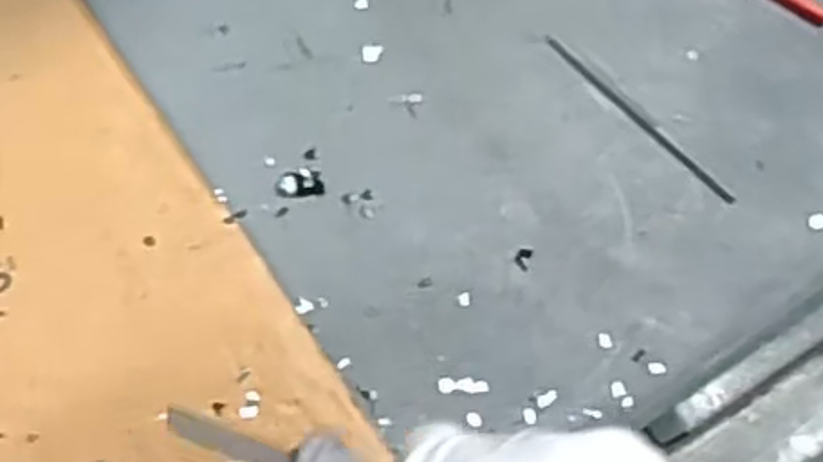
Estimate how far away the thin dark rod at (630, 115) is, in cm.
53.1
